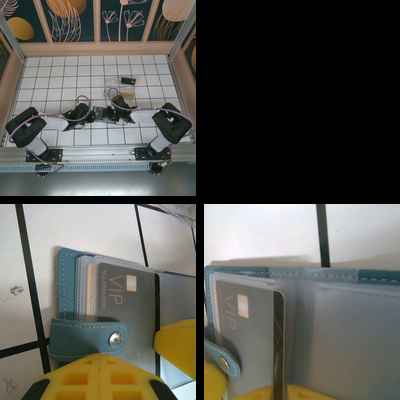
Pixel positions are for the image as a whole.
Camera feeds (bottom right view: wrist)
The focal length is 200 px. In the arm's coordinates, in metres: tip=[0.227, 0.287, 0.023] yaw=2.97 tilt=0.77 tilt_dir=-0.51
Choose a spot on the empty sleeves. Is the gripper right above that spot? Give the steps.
Empty sleeves: at (365, 351)
Where the gripper would land: (280, 395)
Gap right in the image ≈ 0.037 m
Gap up in the image ≈ 0.032 m
Image right, in the arm's axes = (cos(yaw), sin(yaw)) = (cos(2.97), sin(2.97)) = (-0.985, 0.171)
Image up, in the arm's axes = (-sin(yaw), cos(yaw)) = (-0.171, -0.985)
Move = gap right × image right + gap up × image up = 0.037 × (-0.985, 0.171) + 0.032 × (-0.171, -0.985) = (-0.042, -0.025) m
New position = tip + move = (0.227, 0.287) + (-0.042, -0.025) = (0.185, 0.262) m
Distance to move = √((-0.042)² + (-0.025)²) = 0.049 m
Lined up (within 0.02 m)? 0.049 ≥ 0.02, so no
